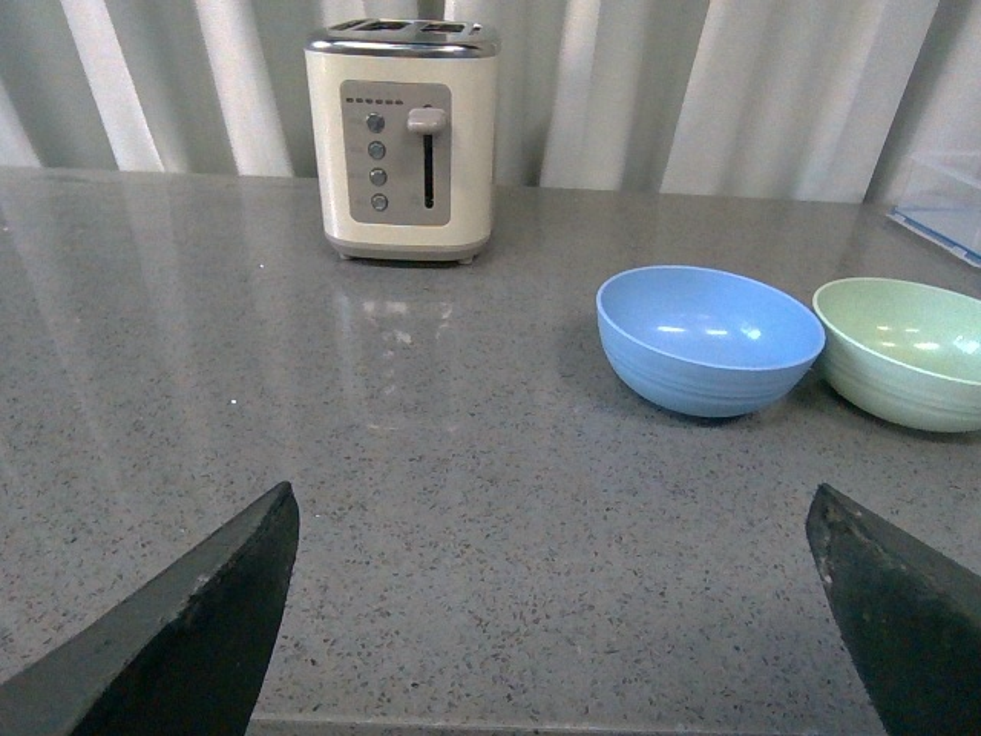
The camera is 21.7cm above the table.
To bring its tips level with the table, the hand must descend 14.5cm.
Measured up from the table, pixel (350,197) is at 6.9cm.
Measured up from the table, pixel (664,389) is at 3.0cm.
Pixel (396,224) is 4.7cm above the table.
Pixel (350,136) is 11.8cm above the table.
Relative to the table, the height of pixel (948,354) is 1.9cm.
